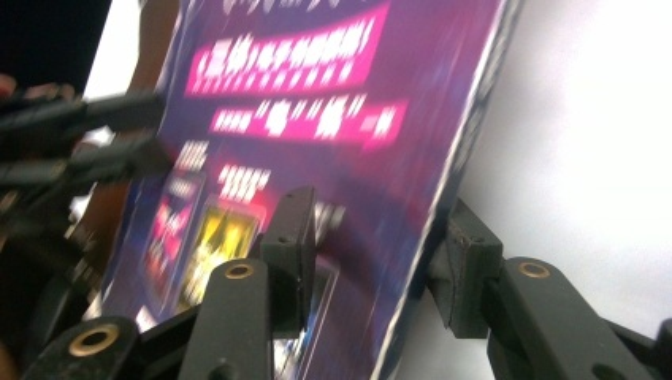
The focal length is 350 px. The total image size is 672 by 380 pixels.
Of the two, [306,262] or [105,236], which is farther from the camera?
[105,236]

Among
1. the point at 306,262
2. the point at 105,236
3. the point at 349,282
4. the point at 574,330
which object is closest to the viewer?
the point at 574,330

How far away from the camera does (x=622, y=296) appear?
0.275 feet

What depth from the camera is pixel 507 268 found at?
6.6 centimetres

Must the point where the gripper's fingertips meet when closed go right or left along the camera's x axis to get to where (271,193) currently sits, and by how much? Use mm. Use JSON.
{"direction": "left", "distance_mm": 33}

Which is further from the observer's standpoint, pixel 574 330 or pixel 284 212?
pixel 284 212

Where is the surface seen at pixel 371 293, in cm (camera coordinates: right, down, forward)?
(1.1, 3.1, 10.5)

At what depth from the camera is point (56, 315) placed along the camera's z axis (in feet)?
1.15

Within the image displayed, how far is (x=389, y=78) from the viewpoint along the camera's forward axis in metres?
0.11

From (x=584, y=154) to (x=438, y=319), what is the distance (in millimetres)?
64

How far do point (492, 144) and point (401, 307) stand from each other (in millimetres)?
59

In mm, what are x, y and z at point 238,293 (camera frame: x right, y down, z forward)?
(-18, 19, 64)

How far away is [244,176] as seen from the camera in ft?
0.49

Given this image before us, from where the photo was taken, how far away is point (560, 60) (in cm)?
9.9

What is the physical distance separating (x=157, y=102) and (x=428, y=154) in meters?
0.18

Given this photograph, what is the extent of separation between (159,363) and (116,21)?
41.0 cm

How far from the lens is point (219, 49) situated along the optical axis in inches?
6.94

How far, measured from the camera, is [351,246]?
0.10 meters

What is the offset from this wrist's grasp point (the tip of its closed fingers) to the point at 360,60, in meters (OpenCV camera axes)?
(0.000, -0.052, 0.008)

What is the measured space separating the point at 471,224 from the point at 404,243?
16mm

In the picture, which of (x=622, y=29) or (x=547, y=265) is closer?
(x=547, y=265)

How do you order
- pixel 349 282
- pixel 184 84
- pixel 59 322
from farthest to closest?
pixel 59 322, pixel 184 84, pixel 349 282

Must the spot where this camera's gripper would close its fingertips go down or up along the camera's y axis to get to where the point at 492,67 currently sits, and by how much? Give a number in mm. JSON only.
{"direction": "up", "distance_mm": 40}

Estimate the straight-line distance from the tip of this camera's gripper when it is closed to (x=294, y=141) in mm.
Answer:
42

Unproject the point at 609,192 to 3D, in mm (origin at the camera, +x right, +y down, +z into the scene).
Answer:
(71, 0, 88)

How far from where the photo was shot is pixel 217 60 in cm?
17.6

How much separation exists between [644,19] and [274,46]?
124 mm
